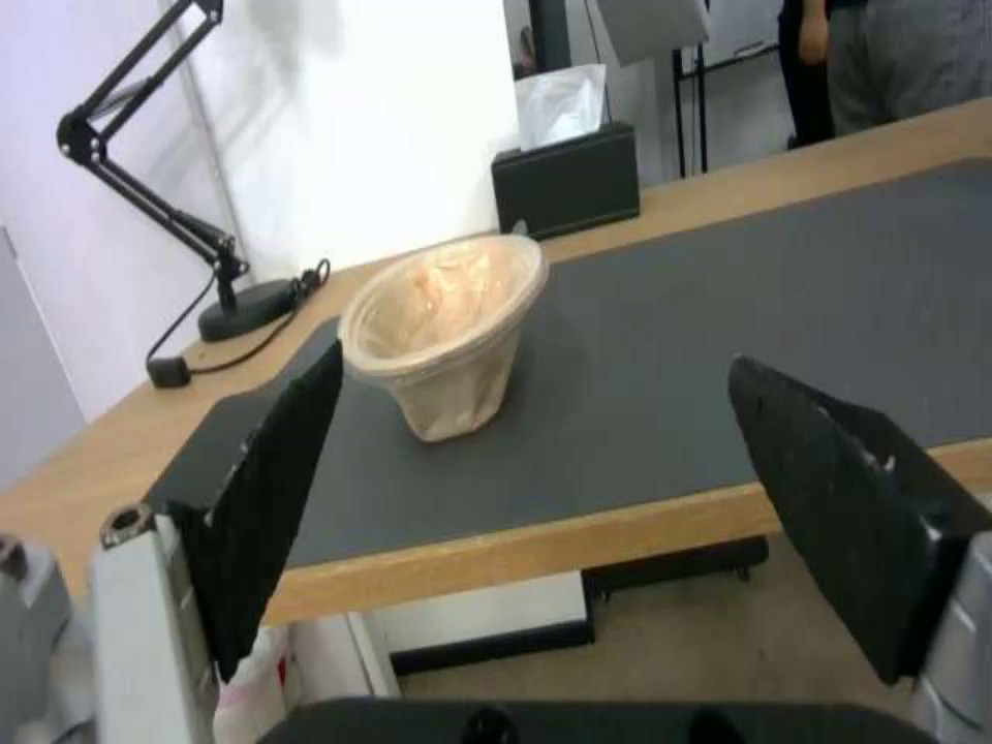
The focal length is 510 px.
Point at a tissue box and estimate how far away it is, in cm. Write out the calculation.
Position in the image: (577, 184)
Opposite edges: (496, 201), (636, 166)
Span in the image = √((636 - 496)² + (201 - 166)²) = 144 px
Real span ≈ 19.0 cm
Distance from the camera = focal length × real span / span in the image = 510 × 19.0 / 144 = 67.3 cm
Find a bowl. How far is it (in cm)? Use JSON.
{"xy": [456, 344], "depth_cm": 28.4}
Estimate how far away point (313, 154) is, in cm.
84.7
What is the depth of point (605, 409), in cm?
34.0
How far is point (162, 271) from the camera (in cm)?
89.5
